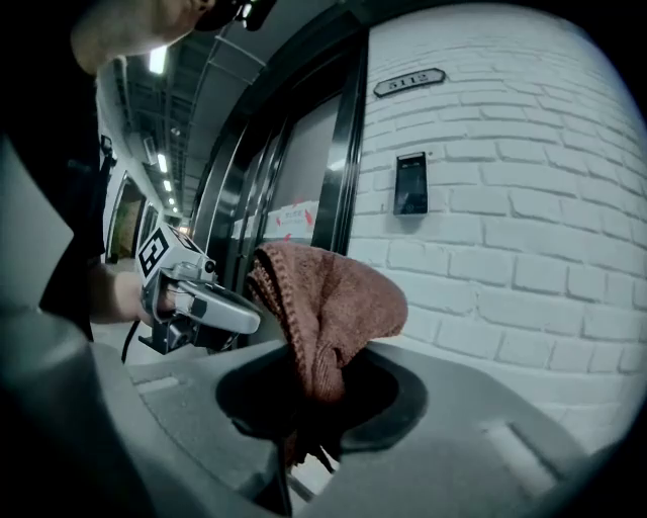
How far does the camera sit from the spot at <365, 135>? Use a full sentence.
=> The spot at <365, 135> sits 0.40 meters from the camera.
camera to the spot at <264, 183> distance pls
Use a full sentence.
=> Looking through the camera, the spot at <264, 183> is about 1.12 meters away.
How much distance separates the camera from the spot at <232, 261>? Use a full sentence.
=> The camera is separated from the spot at <232, 261> by 1.64 meters.
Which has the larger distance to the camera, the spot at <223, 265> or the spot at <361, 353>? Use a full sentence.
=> Of the spot at <223, 265> and the spot at <361, 353>, the one with the larger depth is the spot at <223, 265>.
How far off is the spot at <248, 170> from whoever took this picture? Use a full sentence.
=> The distance from the camera to the spot at <248, 170> is 1.88 meters.
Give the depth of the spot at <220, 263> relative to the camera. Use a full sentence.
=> The distance between the lens and the spot at <220, 263> is 1.86 meters.
